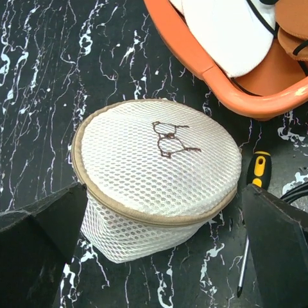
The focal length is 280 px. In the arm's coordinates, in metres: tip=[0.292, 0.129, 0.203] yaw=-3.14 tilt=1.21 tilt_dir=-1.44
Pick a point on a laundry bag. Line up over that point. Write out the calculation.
Laundry bag: at (157, 173)
Going straight down, the gripper lands at: (196, 208)
Gap right in the image ~ -0.029 m
Gap up in the image ~ 0.028 m
Image right, in the arm's axes = (cos(yaw), sin(yaw)) = (cos(-3.14), sin(-3.14)) = (-1.000, -0.002)
Image up, in the arm's axes = (-sin(yaw), cos(yaw)) = (0.002, -1.000)
Move = gap right * image right + gap up * image up = -0.029 * (-1.000, -0.002) + 0.028 * (0.002, -1.000) = (0.029, -0.028) m
Target = tip + move = (0.292, 0.129) + (0.029, -0.028) = (0.321, 0.101) m
Length of the move = sqrt(0.029**2 + (-0.028)**2) = 0.040 m
Lined up to begin with (within 0.02 m)? 0.040 >= 0.02, so no
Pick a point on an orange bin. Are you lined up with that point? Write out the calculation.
Orange bin: at (289, 101)
Going straight down, the gripper lands at: (196, 208)
Gap right in the image ~ 0.079 m
Gap up in the image ~ 0.083 m
Image right, in the arm's axes = (cos(yaw), sin(yaw)) = (cos(-3.14), sin(-3.14)) = (-1.000, -0.002)
Image up, in the arm's axes = (-sin(yaw), cos(yaw)) = (0.002, -1.000)
Move = gap right * image right + gap up * image up = 0.079 * (-1.000, -0.002) + 0.083 * (0.002, -1.000) = (-0.079, -0.083) m
Target = tip + move = (0.292, 0.129) + (-0.079, -0.083) = (0.213, 0.046) m
Length of the move = sqrt((-0.079)**2 + (-0.083)**2) = 0.115 m
Lined up (within 0.02 m)? 0.115 >= 0.02, so no
